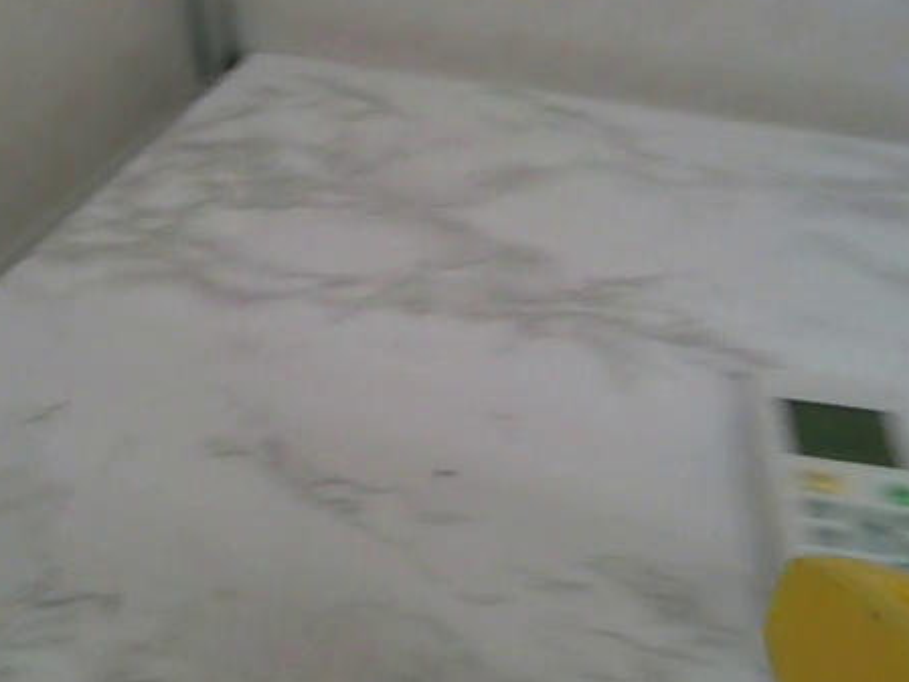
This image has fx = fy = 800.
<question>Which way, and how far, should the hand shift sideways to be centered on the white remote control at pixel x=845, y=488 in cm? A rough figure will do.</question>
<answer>Roughly 15 centimeters right for the white remote control at pixel x=845, y=488.</answer>
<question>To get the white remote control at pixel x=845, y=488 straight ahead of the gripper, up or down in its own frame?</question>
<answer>For pointing at the white remote control at pixel x=845, y=488, the required vertical shift in the gripper's frame is down.</answer>
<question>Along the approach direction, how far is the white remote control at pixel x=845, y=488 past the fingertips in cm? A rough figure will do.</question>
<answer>13 centimeters or so.</answer>
